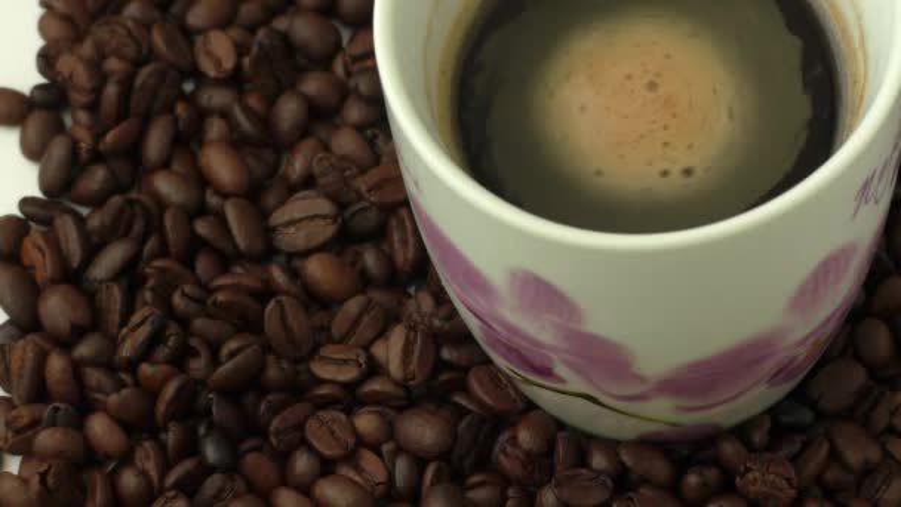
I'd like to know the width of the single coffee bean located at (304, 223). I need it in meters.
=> Roughly 0.01 meters.
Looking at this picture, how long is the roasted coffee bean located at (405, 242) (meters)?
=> I'd put the roasted coffee bean located at (405, 242) at 0.01 meters.
